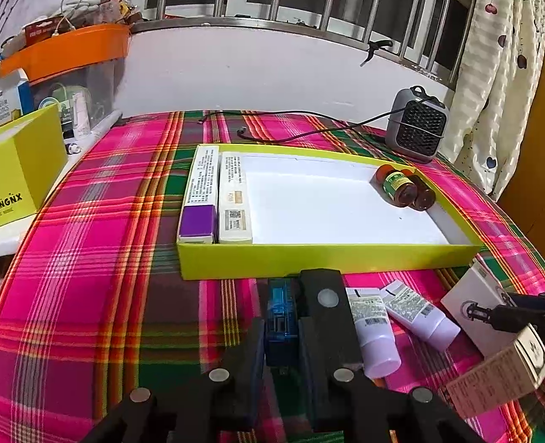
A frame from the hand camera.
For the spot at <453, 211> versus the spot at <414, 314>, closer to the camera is the spot at <414, 314>.
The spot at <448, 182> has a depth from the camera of 40.4 cm.
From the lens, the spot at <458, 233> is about 23.5 cm away.
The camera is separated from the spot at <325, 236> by 21.8 cm.
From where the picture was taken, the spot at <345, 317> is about 13.5 cm away.
